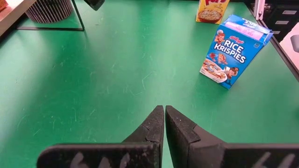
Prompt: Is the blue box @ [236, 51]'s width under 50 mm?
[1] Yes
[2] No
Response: 2

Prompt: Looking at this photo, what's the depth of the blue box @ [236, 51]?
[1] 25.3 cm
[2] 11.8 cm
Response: 1

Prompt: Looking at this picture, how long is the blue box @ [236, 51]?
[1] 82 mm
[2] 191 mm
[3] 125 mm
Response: 3

